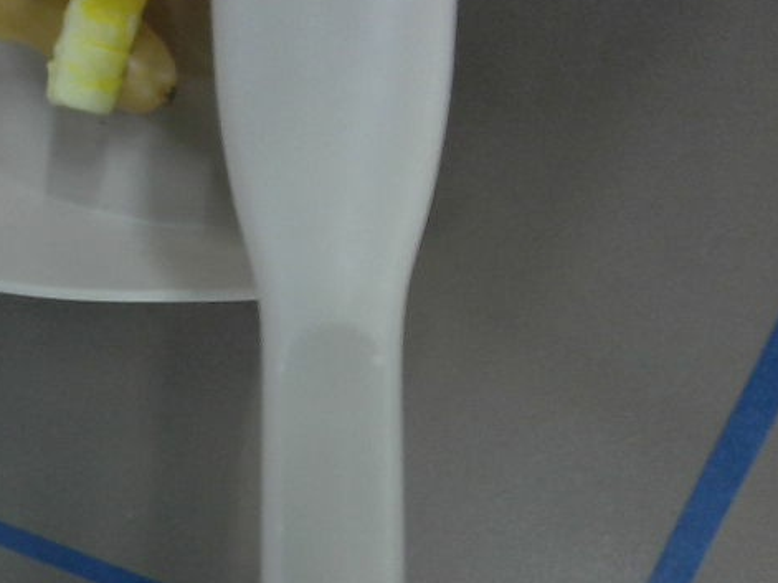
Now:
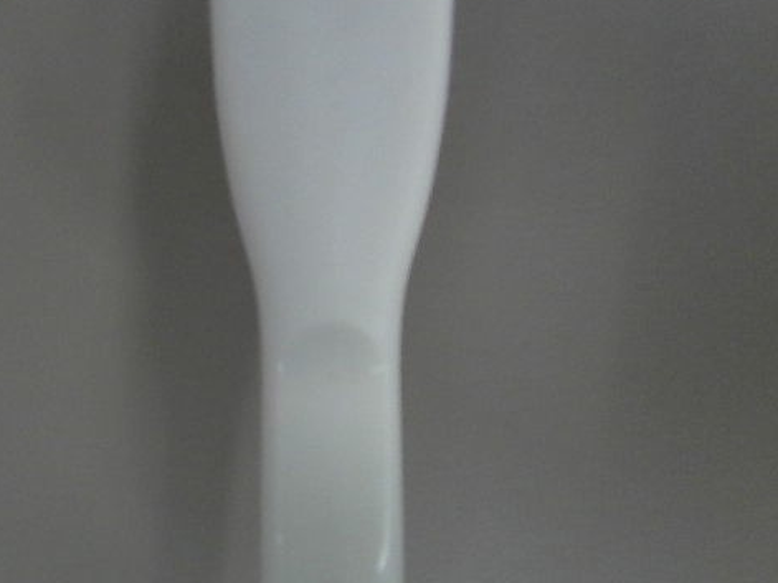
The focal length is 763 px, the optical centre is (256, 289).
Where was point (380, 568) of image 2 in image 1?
moved
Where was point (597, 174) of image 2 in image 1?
out of view
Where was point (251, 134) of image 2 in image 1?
moved
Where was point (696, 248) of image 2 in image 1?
out of view
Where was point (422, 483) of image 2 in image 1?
out of view
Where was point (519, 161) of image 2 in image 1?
out of view
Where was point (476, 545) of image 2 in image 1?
out of view
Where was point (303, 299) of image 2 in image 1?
moved
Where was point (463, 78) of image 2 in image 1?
out of view
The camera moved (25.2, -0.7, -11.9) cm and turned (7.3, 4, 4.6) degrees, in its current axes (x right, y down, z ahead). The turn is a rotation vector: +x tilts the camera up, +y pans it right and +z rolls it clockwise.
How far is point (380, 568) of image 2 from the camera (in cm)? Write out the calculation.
Match in image 1: it moved, so can't triangulate
Depth by eye ≈ 14.1 cm
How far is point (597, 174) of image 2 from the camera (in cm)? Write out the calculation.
Match in image 1: out of view, so can't triangulate
Depth by eye ≈ 25.4 cm
